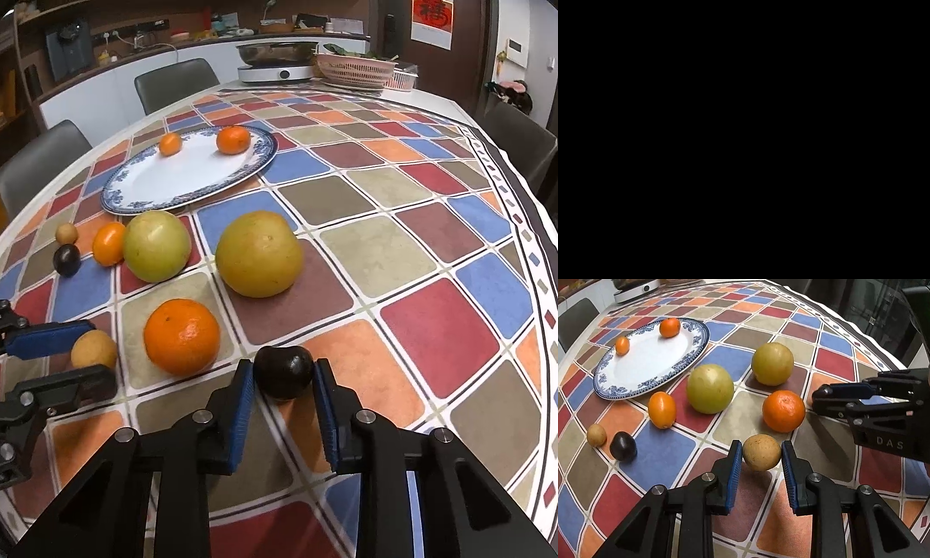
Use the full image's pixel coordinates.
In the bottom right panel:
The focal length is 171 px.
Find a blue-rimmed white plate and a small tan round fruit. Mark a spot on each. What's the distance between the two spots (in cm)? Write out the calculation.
Blue-rimmed white plate: at (652, 363), depth ≈ 21.2 cm
Small tan round fruit: at (761, 452), depth ≈ 10.8 cm
Offset in the image plane ≈ 18.6 cm
Depth offset = 21.2 - 10.8 = 10.4 cm
Total distance = sqrt(offset in the image plane^2 + depth offset^2) = sqrt(18.6^2 + 10.4^2) = 21.3 cm
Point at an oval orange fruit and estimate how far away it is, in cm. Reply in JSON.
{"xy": [662, 409], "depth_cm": 13.9}
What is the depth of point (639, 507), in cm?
5.0
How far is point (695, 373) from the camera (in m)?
0.149
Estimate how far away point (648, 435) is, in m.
0.146
